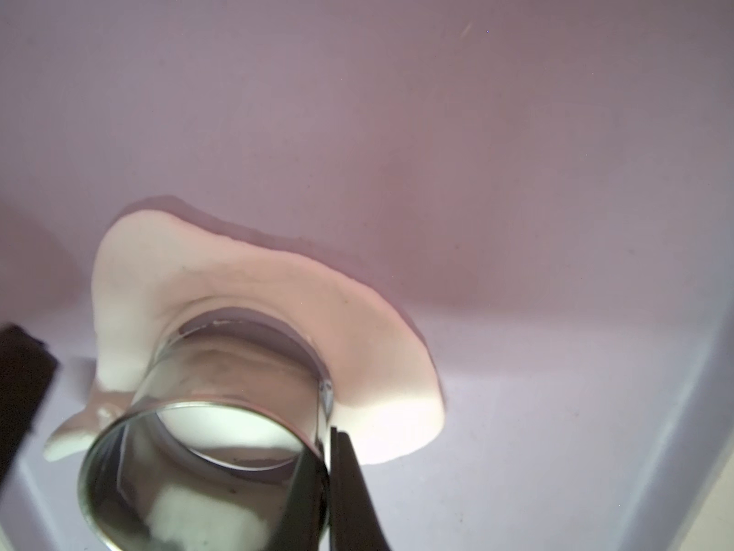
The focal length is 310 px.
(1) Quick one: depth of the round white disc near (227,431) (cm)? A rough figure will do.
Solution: 11
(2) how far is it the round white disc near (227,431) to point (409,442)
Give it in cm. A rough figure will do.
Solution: 7
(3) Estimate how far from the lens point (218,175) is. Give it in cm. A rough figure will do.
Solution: 9
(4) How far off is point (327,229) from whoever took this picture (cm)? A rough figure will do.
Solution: 9
